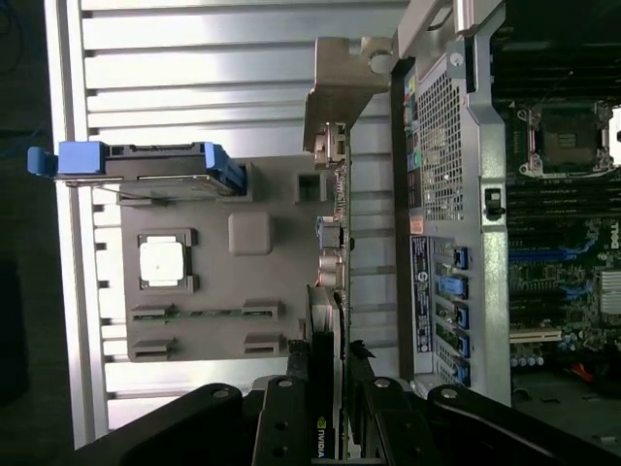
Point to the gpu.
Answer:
[331, 252]

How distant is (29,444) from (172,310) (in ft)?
4.358

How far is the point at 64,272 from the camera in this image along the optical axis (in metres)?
0.400

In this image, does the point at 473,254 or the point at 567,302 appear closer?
the point at 473,254

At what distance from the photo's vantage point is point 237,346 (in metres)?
0.398

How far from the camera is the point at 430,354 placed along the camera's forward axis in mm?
393

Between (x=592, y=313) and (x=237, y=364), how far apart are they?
377 millimetres

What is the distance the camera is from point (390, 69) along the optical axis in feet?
1.270

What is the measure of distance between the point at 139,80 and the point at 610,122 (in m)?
0.487

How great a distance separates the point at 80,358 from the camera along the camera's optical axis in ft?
1.319

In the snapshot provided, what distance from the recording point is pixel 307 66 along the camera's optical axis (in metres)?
0.399

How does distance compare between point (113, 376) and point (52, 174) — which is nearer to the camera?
point (52, 174)

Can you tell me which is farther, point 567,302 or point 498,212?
point 567,302

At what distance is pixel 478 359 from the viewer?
0.815 ft

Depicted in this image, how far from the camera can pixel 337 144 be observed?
0.143 m

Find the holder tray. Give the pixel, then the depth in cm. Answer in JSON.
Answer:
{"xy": [281, 291], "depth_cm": 40.1}

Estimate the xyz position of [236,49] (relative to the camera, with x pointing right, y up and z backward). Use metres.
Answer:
(-0.077, 0.197, -0.398)

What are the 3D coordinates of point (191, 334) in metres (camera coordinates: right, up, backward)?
(-0.123, -0.101, -0.398)

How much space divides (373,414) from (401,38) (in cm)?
33.6
